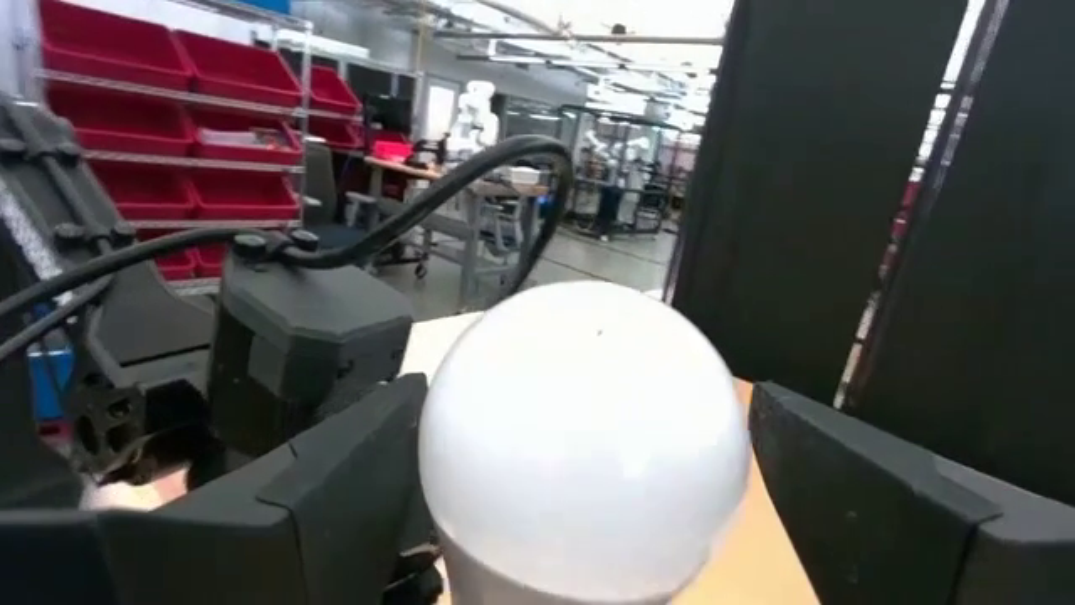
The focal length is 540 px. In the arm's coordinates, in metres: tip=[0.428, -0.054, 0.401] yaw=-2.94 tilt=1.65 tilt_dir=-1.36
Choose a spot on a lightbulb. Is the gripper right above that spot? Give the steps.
Lightbulb: pixel (588, 378)
Spot straight below the gripper: (592, 397)
Gap right in the picture ≈ -0.004 m
Gap up in the picture ≈ -0.021 m (measured parallel to the ground, though from here the point appears above the landing spot)
Picture right, in the arm's axes = (cos(yaw), sin(yaw)) = (cos(-2.94), sin(-2.94)) = (-0.980, -0.200)
Picture up, in the arm's axes = (-sin(yaw), cos(yaw)) = (0.200, -0.980)
Move = gap right * picture right + gap up * picture up = -0.004 * (-0.980, -0.200) + (-0.021) * (0.200, -0.980) = (0.000, 0.021) m
Target = tip + move = (0.428, -0.054) + (0.000, 0.021) = (0.428, -0.033) m
Distance to move = sqrt(0.000^2 + 0.021^2) = 0.021 m
Lined up (within 0.02 m)? 0.021 >= 0.02, so no
